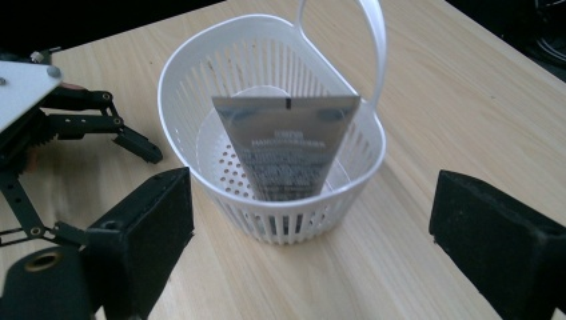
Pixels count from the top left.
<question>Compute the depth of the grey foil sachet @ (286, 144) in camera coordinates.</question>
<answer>140 millimeters.</answer>
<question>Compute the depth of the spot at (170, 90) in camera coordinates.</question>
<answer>195 millimeters.</answer>
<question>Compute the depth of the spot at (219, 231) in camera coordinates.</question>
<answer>241 millimeters.</answer>
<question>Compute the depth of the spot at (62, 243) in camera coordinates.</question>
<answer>199 millimeters.</answer>
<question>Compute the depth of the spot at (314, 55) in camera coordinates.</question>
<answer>203 millimeters.</answer>
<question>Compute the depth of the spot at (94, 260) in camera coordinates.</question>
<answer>61 millimeters.</answer>
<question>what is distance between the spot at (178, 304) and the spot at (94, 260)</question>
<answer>178 millimeters.</answer>
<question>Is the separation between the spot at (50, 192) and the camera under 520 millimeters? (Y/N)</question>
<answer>Y.</answer>
